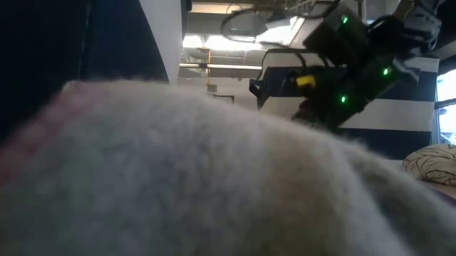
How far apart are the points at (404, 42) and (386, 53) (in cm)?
2.5
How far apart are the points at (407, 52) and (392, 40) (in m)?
0.025
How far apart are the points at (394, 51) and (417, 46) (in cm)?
2.5
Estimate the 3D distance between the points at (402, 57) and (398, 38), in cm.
2.9
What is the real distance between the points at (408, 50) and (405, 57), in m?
0.014
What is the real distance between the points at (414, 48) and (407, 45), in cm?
1.1
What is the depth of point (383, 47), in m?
0.328
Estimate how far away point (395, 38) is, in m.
0.310
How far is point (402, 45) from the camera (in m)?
0.305
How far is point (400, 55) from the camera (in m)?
0.316
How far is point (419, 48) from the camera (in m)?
0.309
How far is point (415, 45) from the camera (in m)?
0.306
